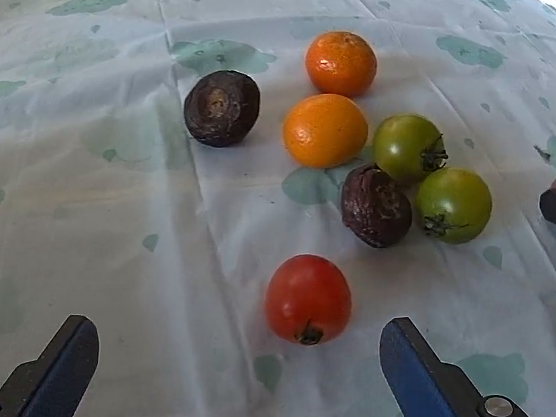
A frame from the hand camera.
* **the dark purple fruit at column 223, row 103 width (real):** 37 millimetres
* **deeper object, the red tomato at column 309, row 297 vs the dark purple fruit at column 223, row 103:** The dark purple fruit
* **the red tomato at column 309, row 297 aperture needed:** 30 millimetres
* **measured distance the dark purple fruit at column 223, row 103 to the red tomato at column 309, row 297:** 103 millimetres
